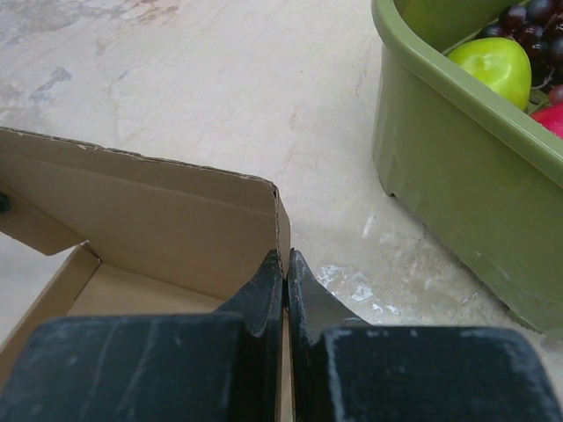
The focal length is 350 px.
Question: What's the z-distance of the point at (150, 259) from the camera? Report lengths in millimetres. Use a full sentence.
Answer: Relative to the camera, the point at (150, 259) sits at a depth of 252 mm.

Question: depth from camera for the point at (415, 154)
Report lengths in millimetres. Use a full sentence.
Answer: The camera is separated from the point at (415, 154) by 220 mm.

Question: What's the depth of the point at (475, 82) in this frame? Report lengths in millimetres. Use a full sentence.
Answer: From the lens, the point at (475, 82) is about 149 mm away.

